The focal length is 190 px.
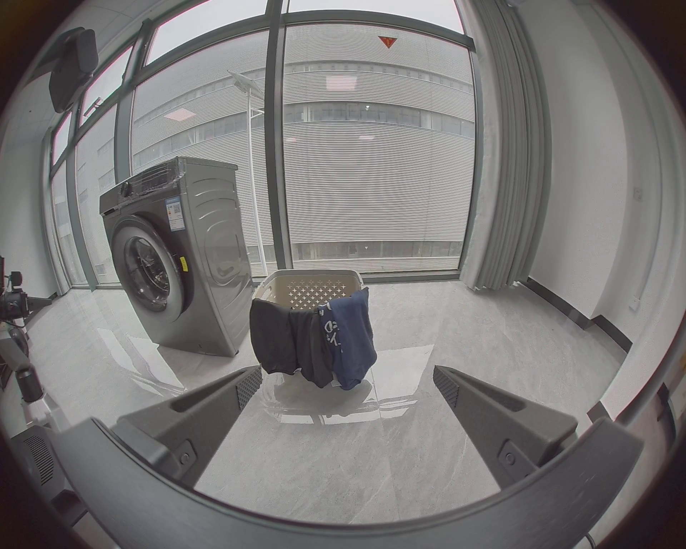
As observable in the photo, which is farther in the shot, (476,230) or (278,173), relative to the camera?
(476,230)

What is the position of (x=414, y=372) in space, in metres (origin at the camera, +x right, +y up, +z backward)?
(0.294, -0.405, -0.685)

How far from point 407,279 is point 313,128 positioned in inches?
49.93

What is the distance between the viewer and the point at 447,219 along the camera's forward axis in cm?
131.4

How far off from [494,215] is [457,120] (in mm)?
758

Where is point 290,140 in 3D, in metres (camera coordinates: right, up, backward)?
(-0.343, 0.870, -1.020)

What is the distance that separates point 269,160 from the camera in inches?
36.97

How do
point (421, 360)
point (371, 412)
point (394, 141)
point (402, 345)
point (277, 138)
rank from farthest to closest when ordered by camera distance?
point (394, 141) → point (277, 138) → point (402, 345) → point (421, 360) → point (371, 412)

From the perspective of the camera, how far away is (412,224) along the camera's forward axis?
131.7cm

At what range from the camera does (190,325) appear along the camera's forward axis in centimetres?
64.3

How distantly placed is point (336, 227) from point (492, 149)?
1199 mm

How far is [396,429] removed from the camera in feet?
1.574

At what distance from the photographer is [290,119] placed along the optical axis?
959mm

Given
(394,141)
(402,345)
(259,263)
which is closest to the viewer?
(402,345)

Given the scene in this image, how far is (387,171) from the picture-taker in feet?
3.767

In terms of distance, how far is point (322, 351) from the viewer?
55.1 centimetres

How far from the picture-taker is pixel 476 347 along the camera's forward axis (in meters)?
0.765

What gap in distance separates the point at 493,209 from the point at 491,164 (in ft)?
0.978

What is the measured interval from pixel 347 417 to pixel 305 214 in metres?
1.174

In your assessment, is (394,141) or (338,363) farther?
(394,141)

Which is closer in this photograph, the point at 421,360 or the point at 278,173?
the point at 421,360

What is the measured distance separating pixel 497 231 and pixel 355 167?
106.8cm

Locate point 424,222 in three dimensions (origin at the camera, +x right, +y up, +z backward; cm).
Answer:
(62.0, 39.3, -131.5)
